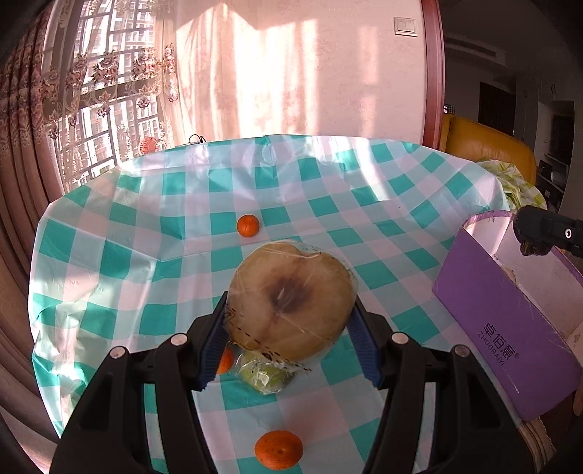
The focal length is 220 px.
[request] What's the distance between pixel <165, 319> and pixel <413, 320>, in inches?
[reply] Somewhere around 13.4in.
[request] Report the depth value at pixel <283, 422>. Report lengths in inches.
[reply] I'd estimate 6.5in.
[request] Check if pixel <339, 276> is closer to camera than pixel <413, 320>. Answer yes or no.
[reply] Yes.
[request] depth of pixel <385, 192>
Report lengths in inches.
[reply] Maybe 20.7in.
